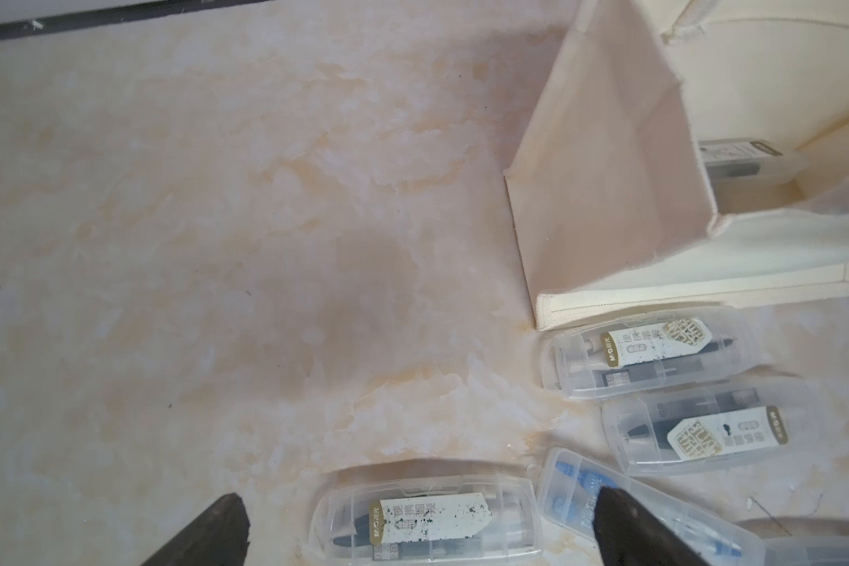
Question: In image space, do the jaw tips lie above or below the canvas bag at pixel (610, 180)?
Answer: Below

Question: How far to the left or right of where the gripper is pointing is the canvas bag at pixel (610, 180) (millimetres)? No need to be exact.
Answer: Right: 91 mm

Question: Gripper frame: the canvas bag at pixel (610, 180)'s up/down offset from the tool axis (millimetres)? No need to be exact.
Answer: Up: 60 mm

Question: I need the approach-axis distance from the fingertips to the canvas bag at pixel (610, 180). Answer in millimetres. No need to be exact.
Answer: 117 mm

